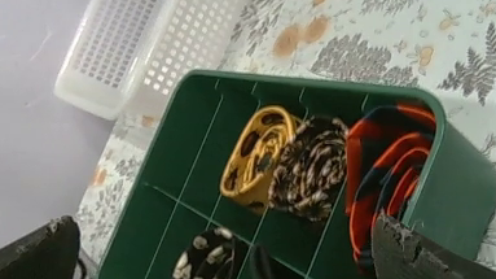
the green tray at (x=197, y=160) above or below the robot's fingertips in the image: above
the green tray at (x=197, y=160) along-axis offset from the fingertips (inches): 8.3
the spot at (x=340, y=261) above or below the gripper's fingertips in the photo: below
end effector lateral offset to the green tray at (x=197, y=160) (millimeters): 27 left
